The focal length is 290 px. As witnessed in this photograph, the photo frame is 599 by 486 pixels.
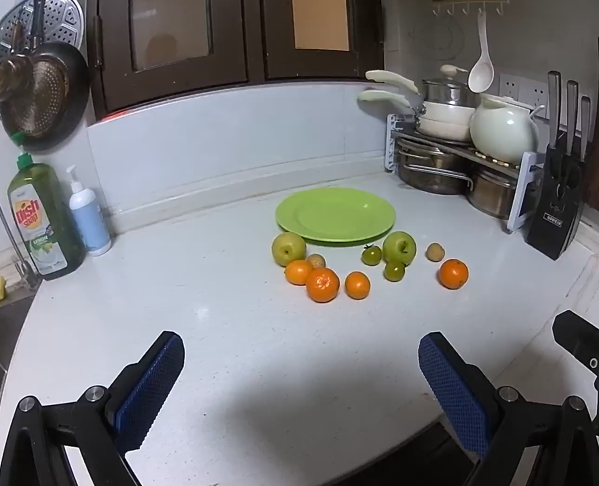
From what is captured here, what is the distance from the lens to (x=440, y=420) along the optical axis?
0.20 meters

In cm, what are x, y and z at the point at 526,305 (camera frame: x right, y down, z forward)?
(31.9, 8.4, 30.0)

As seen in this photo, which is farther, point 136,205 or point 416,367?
point 136,205

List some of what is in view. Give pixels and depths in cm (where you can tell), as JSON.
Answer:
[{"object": "white teapot", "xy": [503, 128], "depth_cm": 40.1}, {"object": "pump bottle", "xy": [89, 216], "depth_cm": 42.9}, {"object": "bare green plate", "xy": [335, 215], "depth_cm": 53.6}, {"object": "black knife block", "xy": [556, 212]}]

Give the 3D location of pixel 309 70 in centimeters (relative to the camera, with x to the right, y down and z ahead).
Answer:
(2.4, -43.8, 62.5)

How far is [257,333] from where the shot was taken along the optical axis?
308mm

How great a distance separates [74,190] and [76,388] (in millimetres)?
362

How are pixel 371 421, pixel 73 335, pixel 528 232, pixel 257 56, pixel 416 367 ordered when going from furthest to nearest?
pixel 257 56 → pixel 528 232 → pixel 73 335 → pixel 416 367 → pixel 371 421

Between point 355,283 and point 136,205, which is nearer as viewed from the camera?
point 355,283

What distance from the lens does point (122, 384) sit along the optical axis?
0.07m

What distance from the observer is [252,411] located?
0.22m

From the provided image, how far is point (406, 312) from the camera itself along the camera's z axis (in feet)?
1.05

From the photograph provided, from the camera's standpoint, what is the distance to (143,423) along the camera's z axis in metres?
0.07

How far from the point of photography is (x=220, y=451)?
189 millimetres

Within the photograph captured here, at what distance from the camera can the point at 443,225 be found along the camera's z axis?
0.49 m

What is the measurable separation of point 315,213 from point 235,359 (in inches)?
13.14

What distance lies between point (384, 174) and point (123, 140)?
0.66 meters

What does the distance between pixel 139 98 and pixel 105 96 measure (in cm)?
8.2
